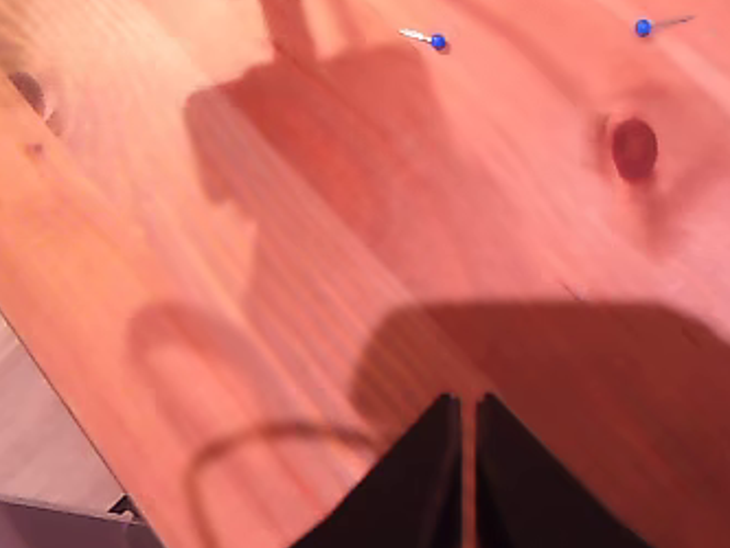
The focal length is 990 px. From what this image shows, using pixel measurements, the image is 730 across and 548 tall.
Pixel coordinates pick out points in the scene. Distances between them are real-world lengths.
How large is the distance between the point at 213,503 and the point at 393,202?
8.6cm

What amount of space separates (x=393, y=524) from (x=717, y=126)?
0.168 metres

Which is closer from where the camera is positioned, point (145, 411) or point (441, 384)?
point (441, 384)

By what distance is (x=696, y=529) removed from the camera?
213 millimetres

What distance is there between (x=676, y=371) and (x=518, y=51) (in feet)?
0.299

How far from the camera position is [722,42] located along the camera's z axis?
0.235 metres

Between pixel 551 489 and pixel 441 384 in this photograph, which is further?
pixel 441 384

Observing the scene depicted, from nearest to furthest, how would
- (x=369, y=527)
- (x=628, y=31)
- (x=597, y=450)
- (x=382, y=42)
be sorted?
(x=369, y=527)
(x=597, y=450)
(x=628, y=31)
(x=382, y=42)

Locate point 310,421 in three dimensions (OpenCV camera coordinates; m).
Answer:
(-0.013, 0.036, 0.248)

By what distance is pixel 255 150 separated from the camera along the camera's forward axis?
10.67 inches

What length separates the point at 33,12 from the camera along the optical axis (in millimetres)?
308

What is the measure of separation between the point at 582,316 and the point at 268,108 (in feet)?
0.341

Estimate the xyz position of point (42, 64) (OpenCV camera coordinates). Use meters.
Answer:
(-0.095, -0.062, 0.302)

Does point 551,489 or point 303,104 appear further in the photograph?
point 303,104

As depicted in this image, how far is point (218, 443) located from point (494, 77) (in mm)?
116

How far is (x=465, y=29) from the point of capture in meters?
0.259

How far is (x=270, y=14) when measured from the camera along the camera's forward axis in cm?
28.0

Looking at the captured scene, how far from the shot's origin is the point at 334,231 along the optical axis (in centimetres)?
25.8

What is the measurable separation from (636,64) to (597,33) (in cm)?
1.4

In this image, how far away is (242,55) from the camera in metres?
0.280

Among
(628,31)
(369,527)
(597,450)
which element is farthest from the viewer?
(628,31)

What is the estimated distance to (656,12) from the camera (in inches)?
9.55

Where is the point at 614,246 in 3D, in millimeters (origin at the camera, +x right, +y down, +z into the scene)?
(60, -6, 232)
